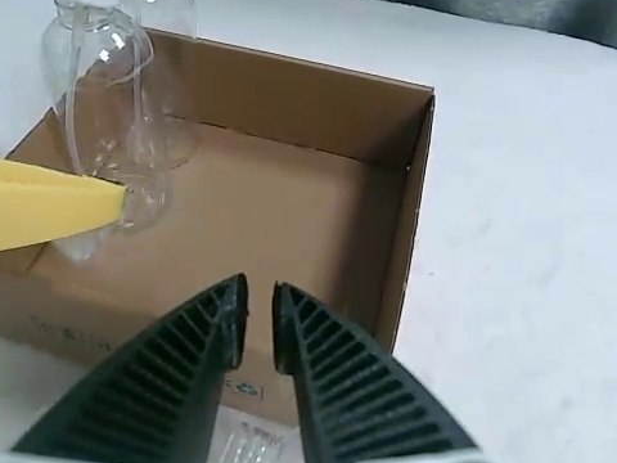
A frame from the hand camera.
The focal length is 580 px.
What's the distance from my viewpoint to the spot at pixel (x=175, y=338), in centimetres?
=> 11
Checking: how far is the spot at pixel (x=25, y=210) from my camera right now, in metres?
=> 0.14
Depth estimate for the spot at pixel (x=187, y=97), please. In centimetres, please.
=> 29
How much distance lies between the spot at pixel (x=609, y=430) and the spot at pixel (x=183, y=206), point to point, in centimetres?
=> 21
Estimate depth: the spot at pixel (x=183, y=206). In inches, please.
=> 11
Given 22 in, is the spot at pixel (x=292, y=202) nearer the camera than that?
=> Yes
